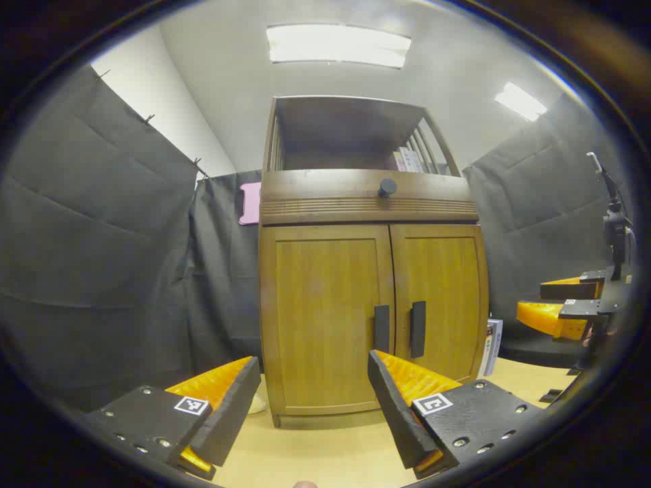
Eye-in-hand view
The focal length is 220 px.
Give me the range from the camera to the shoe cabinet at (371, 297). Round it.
41 cm

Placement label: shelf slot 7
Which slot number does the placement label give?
Slot 7

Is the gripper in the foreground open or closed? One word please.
Open

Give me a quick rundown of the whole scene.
A wooden cabinet with two doors, a drawer and an open top shelf stands on a light wood surface, with black curtains around it. A gripper with black and orange fingers is in the foreground, and another robot arm with similar fingers is at the right. Ceiling lights are on overhead.

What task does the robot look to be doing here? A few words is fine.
Probably opening the cabinet doors

